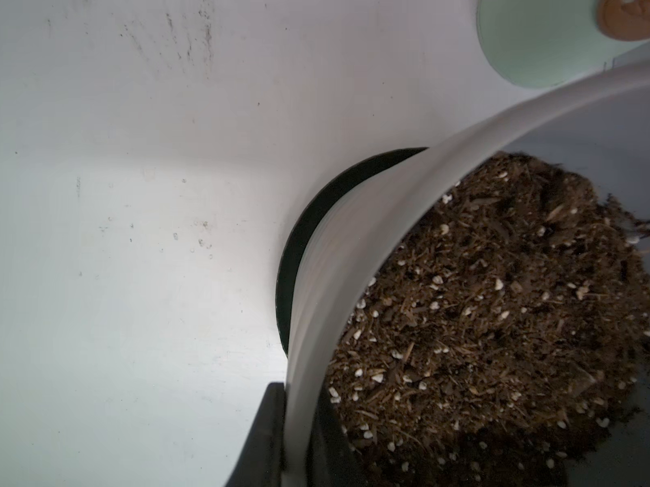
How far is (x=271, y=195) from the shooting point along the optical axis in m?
0.23

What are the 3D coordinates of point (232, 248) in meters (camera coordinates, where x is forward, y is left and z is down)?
(0.228, 0.080, 0.004)

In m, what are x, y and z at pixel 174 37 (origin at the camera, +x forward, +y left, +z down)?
(0.204, 0.120, -0.153)

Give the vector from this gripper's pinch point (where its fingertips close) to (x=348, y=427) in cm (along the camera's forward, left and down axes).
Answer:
(3.5, -2.0, 3.1)

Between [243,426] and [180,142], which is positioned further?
[243,426]

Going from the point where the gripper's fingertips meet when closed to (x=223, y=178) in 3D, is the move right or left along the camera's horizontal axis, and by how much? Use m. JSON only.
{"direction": "left", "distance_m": 0.076}

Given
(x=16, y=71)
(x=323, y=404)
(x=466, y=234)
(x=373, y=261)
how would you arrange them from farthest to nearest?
(x=16, y=71), (x=466, y=234), (x=323, y=404), (x=373, y=261)

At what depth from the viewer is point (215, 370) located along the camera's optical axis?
23.9 centimetres

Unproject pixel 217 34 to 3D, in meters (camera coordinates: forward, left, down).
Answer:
(0.207, 0.086, -0.156)

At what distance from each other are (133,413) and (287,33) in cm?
33.7

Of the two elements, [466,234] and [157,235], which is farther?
[157,235]

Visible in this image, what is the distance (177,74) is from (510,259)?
0.838 feet

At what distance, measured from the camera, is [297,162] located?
22.6 cm

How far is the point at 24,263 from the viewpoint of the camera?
0.685ft

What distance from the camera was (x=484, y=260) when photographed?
0.14 metres

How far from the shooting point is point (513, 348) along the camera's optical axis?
0.14 meters

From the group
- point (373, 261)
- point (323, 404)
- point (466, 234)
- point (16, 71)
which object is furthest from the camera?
point (16, 71)

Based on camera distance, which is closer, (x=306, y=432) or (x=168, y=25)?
(x=306, y=432)

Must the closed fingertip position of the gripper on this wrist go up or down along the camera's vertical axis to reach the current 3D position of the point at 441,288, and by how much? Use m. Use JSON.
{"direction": "up", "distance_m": 0.028}

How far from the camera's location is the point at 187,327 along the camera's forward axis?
231 mm

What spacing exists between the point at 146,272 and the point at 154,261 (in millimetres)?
12

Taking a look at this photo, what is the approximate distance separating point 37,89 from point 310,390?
0.30 meters

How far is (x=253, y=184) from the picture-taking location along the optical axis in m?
0.22

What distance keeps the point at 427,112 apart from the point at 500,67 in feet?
0.20

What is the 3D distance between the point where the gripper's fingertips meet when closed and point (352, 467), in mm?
37

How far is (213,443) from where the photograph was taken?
0.25 metres

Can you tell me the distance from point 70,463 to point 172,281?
0.636ft
